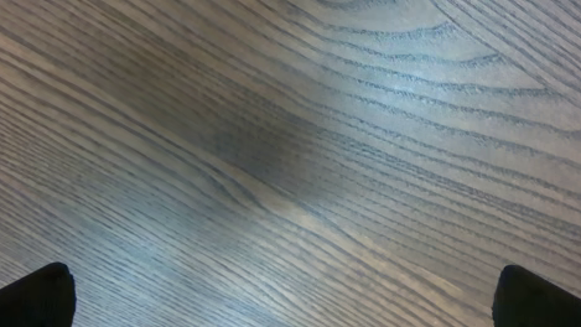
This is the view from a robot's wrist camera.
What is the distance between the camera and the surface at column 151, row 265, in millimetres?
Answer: 236 mm
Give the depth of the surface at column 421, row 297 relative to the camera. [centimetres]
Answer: 24.7 cm
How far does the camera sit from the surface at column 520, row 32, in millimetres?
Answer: 206 mm
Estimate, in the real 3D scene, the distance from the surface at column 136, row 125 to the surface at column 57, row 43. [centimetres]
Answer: 5.7 cm
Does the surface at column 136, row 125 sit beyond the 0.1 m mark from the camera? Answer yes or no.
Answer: yes
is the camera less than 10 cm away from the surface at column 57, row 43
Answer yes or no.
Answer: no
